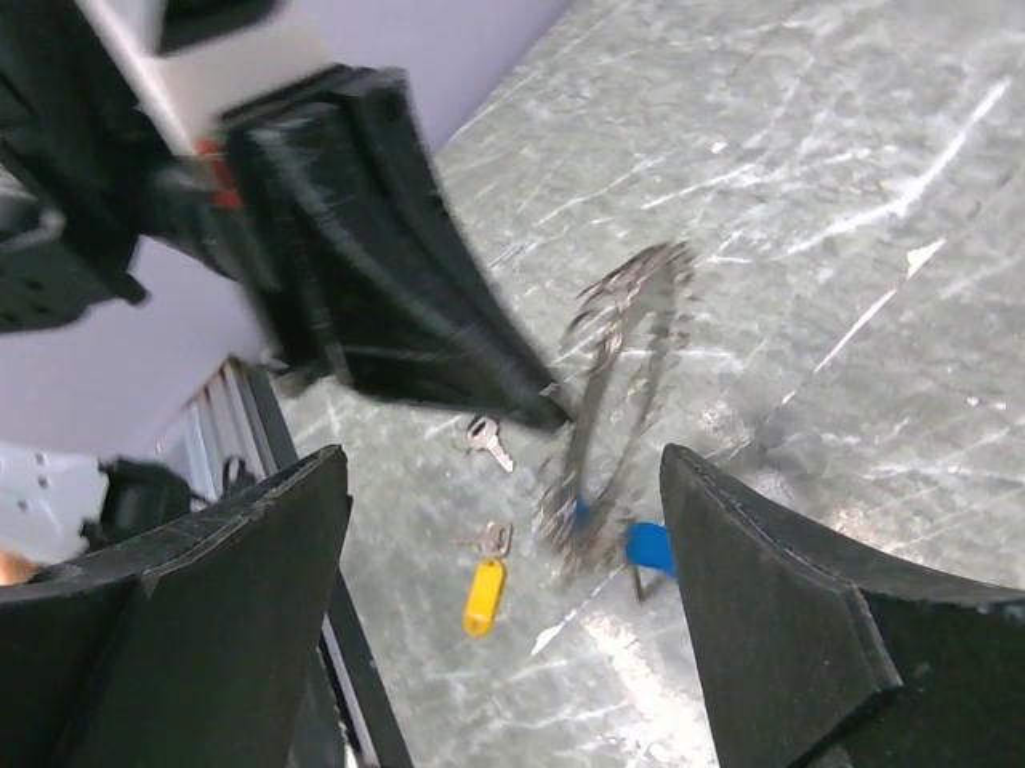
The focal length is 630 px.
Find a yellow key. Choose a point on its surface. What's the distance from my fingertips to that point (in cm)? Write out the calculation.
Where the fingertips would meet: at (501, 459), depth ≈ 14.9 cm
Yellow key: at (489, 580), depth ≈ 40.2 cm
Ahead = object depth - fingertip depth = 40.2 - 14.9 = 25.3 cm
Right of the fingertips ≈ -1.7 cm
Down from the fingertips ≈ 10.9 cm
Distance = √(ahead² + right² + down²) = √(25.3² + (-1.7)² + 10.9²) = 27.6 cm
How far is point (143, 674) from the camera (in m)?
0.07
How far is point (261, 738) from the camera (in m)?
0.10
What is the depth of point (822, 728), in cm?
6.9
